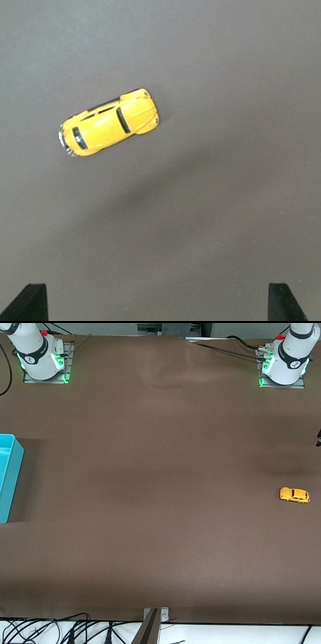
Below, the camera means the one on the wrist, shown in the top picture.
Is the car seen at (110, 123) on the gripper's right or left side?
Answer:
left
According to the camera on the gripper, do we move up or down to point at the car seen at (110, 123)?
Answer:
up
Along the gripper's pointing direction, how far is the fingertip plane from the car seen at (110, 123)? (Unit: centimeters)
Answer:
23.4 centimeters
